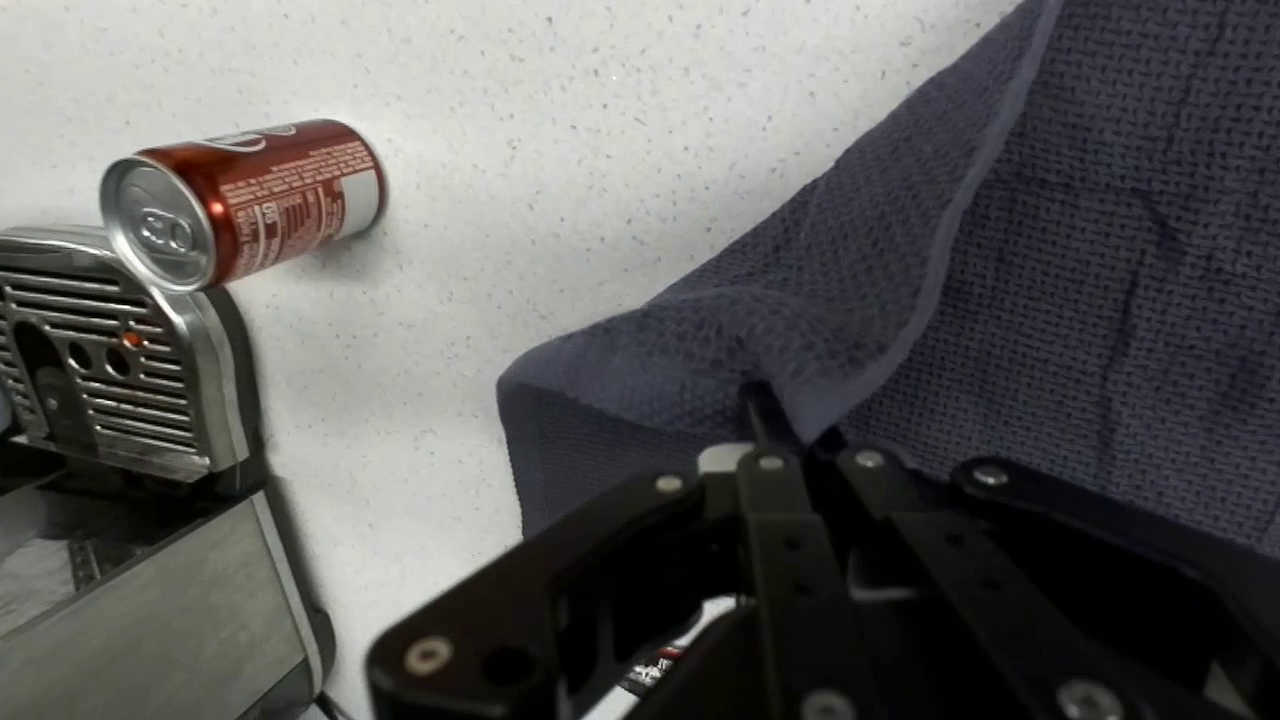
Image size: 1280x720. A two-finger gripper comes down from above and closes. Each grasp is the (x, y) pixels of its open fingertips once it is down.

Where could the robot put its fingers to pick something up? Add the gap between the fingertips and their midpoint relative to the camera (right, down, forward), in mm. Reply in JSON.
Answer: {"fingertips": [[183, 114], [261, 297]], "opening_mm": 77, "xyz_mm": [-175, -59, 302]}

